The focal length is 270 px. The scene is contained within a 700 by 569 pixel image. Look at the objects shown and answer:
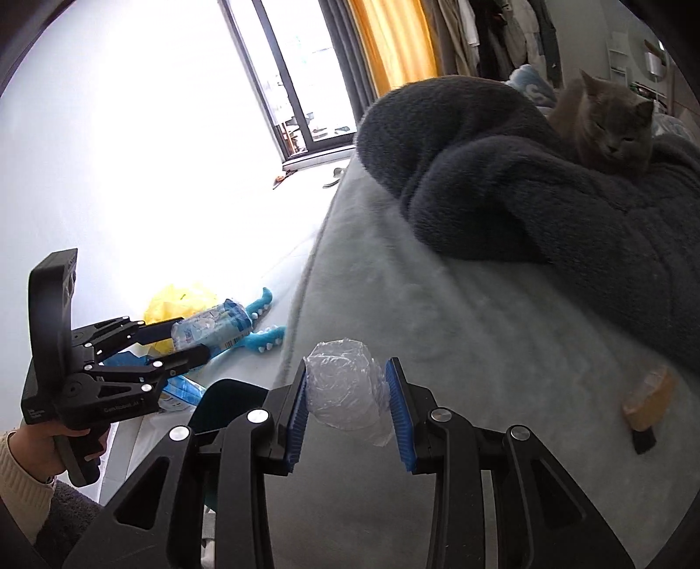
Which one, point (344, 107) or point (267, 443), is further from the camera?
point (344, 107)

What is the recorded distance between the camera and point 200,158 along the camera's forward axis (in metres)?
1.16

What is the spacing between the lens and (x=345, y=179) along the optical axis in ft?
1.62

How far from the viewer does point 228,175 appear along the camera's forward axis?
4.592 feet

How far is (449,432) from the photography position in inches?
2.61

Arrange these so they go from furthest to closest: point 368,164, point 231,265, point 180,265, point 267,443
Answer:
point 231,265 → point 180,265 → point 368,164 → point 267,443

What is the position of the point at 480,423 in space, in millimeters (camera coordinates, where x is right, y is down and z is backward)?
(82, 81, -141)

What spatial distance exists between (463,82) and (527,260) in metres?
0.20

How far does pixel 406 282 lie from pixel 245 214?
5.182 ft

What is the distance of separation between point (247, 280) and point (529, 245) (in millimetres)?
1086

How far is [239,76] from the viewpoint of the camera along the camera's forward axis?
1.39 m

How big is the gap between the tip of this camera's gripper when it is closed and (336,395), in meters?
0.03

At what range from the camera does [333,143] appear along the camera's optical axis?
200.2 cm

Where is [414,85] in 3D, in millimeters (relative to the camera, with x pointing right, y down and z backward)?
(73, -238, -229)

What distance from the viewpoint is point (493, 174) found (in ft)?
0.56

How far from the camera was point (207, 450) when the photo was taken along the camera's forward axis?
64 mm

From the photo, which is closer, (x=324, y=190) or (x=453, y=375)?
(x=453, y=375)

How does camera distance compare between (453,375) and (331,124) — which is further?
(331,124)

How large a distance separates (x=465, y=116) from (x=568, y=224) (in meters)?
0.14

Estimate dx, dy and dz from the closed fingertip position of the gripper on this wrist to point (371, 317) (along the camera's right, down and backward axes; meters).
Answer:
(0.017, -0.019, -0.095)

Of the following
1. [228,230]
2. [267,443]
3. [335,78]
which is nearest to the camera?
[267,443]

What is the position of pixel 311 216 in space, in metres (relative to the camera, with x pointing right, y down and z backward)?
(-0.198, -0.407, -1.345)

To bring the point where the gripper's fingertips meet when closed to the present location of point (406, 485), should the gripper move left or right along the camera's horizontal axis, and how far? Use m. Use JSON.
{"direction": "right", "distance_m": 0.032}

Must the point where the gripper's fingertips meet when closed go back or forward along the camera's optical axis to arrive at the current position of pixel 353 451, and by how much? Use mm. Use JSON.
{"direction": "forward", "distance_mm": 19}

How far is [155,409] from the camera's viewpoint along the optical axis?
5.19 inches

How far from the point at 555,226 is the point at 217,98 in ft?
6.20
